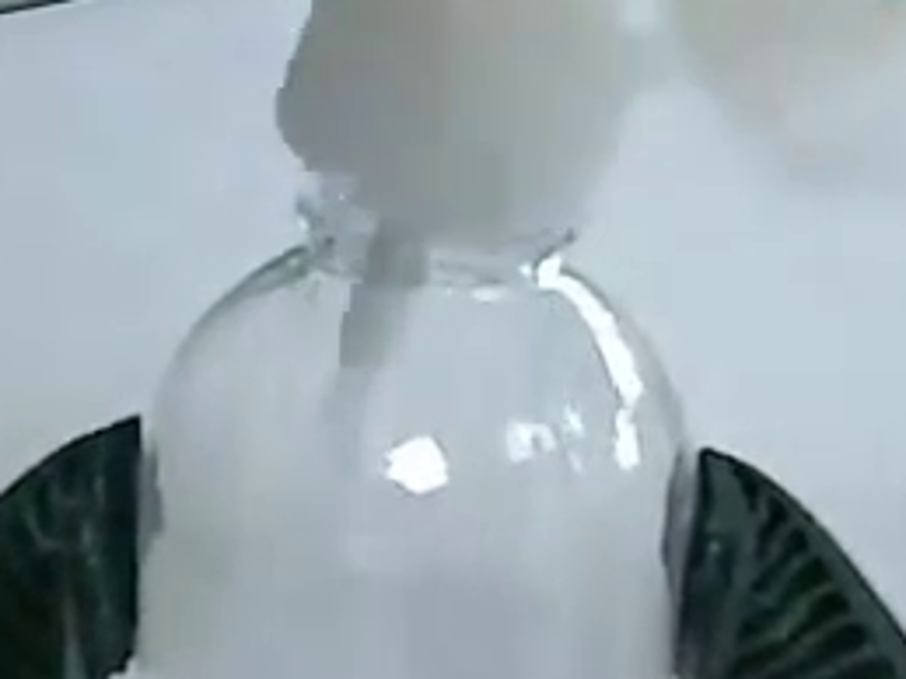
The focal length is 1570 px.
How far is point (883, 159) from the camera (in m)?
0.532
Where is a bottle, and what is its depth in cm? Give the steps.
Location: (414, 512)
Opposite edges: (146, 508), (680, 536)
Span in pixels = sqrt((680 - 146)^2 + (536 - 508)^2) = 535 px
Physical span ≈ 4.2 cm
Depth = focal length * physical span / span in pixels = 1570 * 4.2 / 535 = 12.3 cm
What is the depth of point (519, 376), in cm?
11.2
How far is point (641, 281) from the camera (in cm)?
45.4
